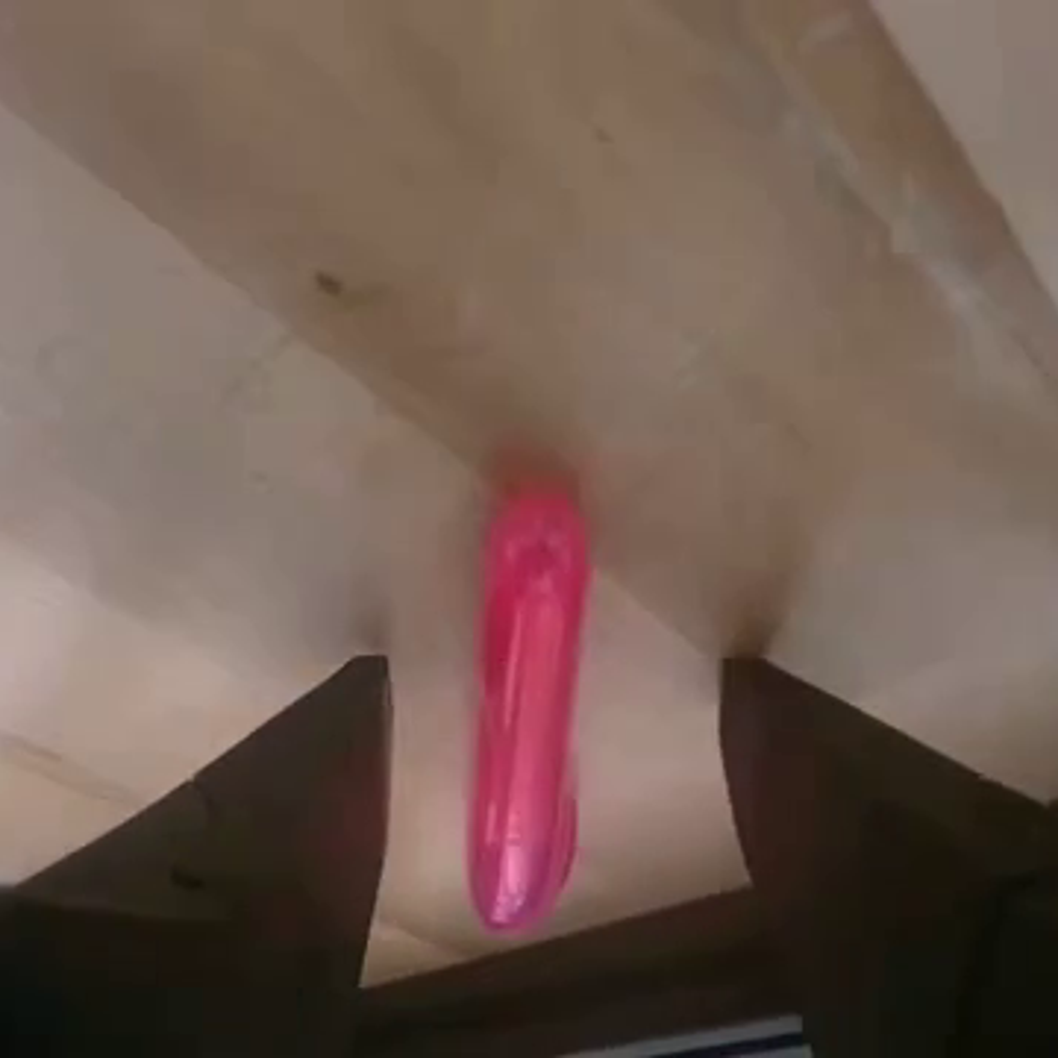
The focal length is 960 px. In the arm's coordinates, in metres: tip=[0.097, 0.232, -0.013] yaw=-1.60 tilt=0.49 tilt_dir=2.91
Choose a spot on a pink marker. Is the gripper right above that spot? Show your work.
Pink marker: pixel (527, 706)
Spot straight below the gripper: (569, 697)
Error right in the picture ≈ -0.005 m
Error up in the picture ≈ 0.007 m
Picture right, in the arm's axes = (cos(yaw), sin(yaw)) = (cos(-1.60), sin(-1.60)) = (-0.029, -1.000)
Picture up, in the arm's axes = (-sin(yaw), cos(yaw)) = (1.000, -0.029)
Move = error right × picture right + error up × picture up = -0.005 × (-0.029, -1.000) + 0.007 × (1.000, -0.029) = (0.007, 0.005) m
Target = tip + move = (0.097, 0.232) + (0.007, 0.005) = (0.104, 0.237) m
Length of the move = √(0.007² + 0.005²) = 0.009 m
Lined up (within 0.02 m)? 0.009 < 0.02, so yes
